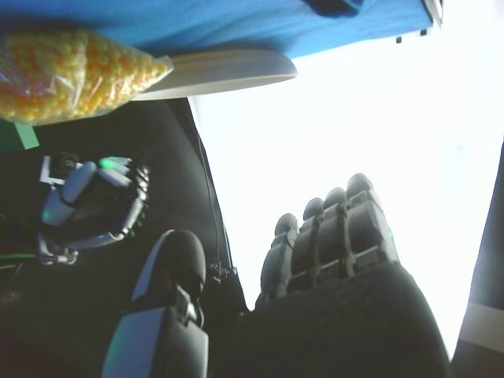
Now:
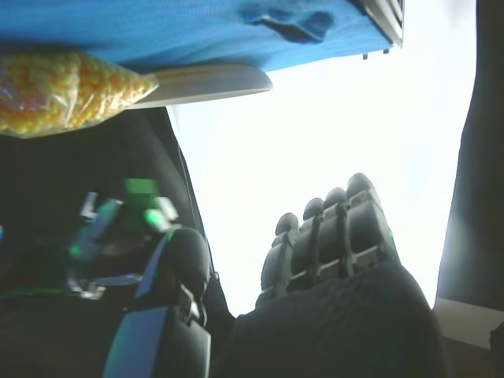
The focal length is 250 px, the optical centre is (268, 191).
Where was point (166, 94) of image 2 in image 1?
[183, 79]
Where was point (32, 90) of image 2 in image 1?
[38, 73]
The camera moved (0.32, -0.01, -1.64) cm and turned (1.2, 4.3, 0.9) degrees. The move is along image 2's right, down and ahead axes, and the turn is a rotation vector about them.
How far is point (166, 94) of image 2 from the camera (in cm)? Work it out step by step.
Match in image 1: (183, 79)
Lens distortion: small
Without the rotation = (183, 79) rotated by (-1.2, -4.3, -0.9) degrees = (161, 84)
Parallax in y = 84 − 94 = -10 px
Pixels from centre = 84 − 191 = -107 px
Depth = (focal length × move down − pixels from centre × move ahead) / parallax = (250 × (-0.01) − (-107) × (-1.64)) / (-10) = (-2.5 − 175.48) / (-10) = -177.98 / (-10) = 17.8 cm
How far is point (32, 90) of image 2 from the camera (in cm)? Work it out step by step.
Match in image 1: (38, 73)
Lens distortion: too large to triangulate
Depth by eye ≈ 11.7 cm
